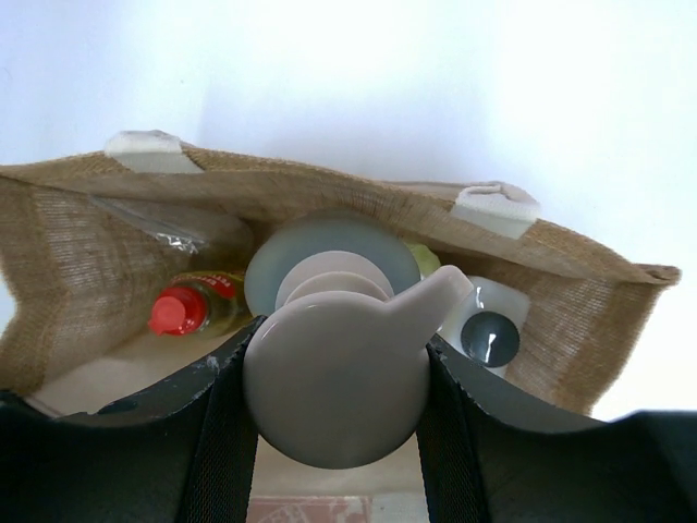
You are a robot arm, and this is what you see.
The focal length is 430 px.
1. ok so the spot at pixel (123, 99) and the spot at pixel (346, 498), which one is further away from the camera in this shot
the spot at pixel (123, 99)
2. Find the grey-green beige-pump bottle and give the pixel.
(332, 377)
3. Locate a yellow red-capped bottle with one point.
(191, 308)
4. Point to the white dark-capped bottle.
(490, 332)
5. whats closer to the camera the spot at pixel (344, 434) or the spot at pixel (667, 67)
the spot at pixel (344, 434)
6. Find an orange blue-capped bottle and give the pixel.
I'd need a view that shows the orange blue-capped bottle, and this one doesn't.
